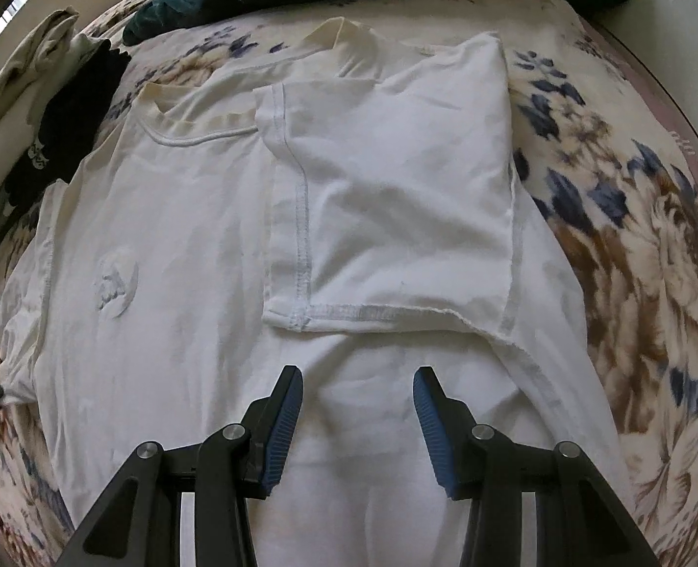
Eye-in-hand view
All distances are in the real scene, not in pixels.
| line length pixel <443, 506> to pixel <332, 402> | 7.2 cm |
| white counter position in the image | White counter not found |
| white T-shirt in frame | YES |
